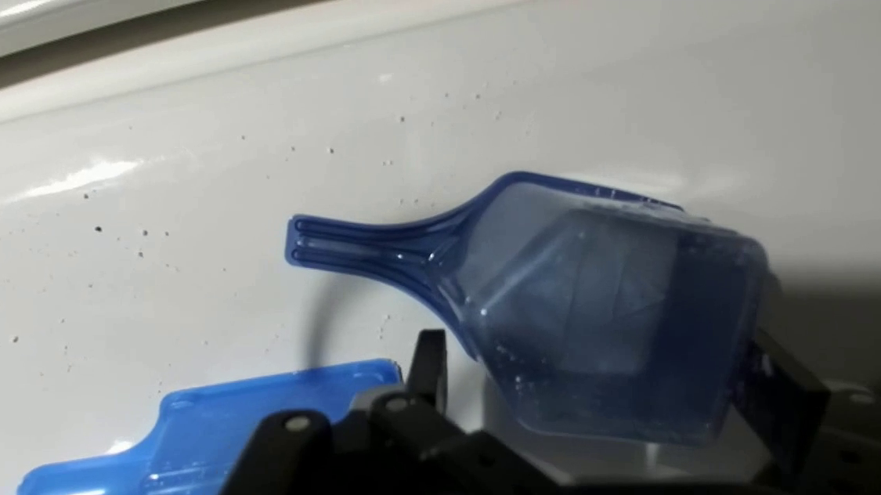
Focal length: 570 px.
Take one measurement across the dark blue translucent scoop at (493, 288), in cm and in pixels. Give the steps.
Real size ≈ 13.6 cm
Edges: (287, 235), (744, 353)
Size in the image = √((744 - 287)² + (353 - 235)²) = 472 px
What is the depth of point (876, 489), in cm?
8.5
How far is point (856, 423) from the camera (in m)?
0.108
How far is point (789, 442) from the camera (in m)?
0.131
